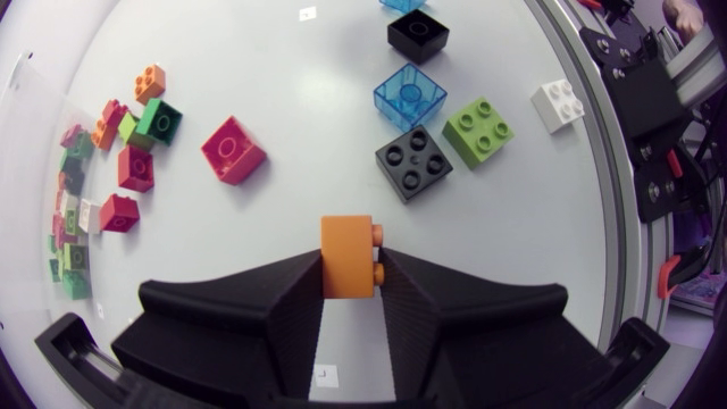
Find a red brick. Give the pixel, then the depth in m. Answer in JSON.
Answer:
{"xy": [233, 148], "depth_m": 0.155}

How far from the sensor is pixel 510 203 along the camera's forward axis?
14.1 centimetres

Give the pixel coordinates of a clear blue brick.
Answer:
(410,96)

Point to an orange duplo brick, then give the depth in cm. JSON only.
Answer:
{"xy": [348, 256], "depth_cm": 9.6}

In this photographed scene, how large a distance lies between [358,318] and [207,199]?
132 mm

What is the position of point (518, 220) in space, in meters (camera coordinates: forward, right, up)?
(0.138, 0.105, -0.022)

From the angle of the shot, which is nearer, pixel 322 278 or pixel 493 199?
pixel 322 278

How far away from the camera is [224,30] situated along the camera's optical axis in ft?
0.67

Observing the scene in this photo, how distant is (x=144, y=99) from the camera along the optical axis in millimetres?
189

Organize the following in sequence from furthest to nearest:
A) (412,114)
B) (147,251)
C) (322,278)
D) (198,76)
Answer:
1. (198,76)
2. (147,251)
3. (412,114)
4. (322,278)

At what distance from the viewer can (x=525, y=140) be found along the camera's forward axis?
0.484ft

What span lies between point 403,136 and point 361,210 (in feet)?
0.16

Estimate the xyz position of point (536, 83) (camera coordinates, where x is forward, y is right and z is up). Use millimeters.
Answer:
(155, 146, 81)

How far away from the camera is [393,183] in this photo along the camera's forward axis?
0.458 feet

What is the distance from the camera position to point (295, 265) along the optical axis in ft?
0.25

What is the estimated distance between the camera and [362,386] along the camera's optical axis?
12.8cm

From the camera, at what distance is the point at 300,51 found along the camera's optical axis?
0.18 metres

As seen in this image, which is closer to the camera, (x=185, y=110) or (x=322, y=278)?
(x=322, y=278)

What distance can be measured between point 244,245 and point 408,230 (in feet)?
0.34

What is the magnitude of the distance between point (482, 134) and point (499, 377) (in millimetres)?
127

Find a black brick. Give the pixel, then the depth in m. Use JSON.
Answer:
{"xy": [414, 163], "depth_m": 0.134}

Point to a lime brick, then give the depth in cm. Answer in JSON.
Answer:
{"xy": [479, 125], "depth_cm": 13.5}
